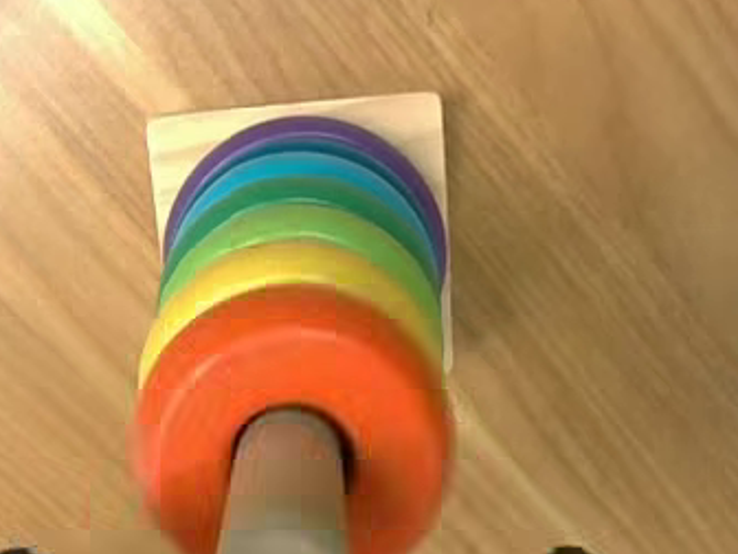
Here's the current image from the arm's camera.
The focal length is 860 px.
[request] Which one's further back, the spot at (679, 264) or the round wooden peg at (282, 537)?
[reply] The spot at (679, 264).
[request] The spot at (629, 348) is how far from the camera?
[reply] 283 millimetres.
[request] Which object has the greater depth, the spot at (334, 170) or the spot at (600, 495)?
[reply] The spot at (600, 495).
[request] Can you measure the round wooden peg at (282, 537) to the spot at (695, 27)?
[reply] 227 millimetres.
